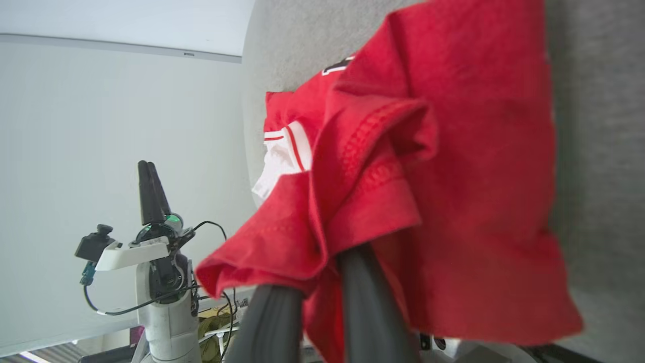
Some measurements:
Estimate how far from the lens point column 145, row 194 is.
333 mm
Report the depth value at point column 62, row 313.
725 mm
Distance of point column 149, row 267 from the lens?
322 mm
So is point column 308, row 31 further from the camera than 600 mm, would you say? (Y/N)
N
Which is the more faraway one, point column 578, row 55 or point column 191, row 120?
Point column 191, row 120
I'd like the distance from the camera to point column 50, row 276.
768 mm
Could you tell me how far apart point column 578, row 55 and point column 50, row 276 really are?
1272 mm
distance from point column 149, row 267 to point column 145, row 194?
99 mm
